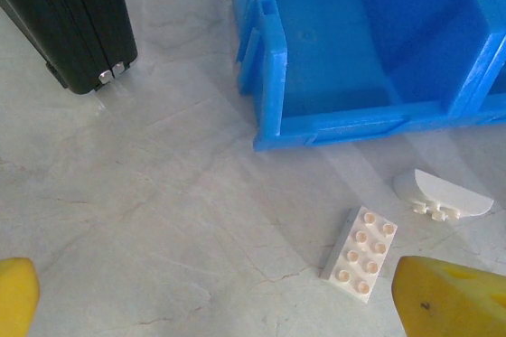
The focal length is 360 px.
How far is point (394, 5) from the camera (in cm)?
30.3
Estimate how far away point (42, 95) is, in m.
0.305
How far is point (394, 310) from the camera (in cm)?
27.1
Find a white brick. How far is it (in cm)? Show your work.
Position in the image: (362, 253)
Opposite edges: (343, 288), (378, 215)
Apparent size = sqrt((378 - 343)**2 + (288 - 215)**2) = 81 px
Physical size ~ 6.2 cm
Depth = focal length * physical size / apparent size = 360 * 6.2 / 81 = 27.6 cm
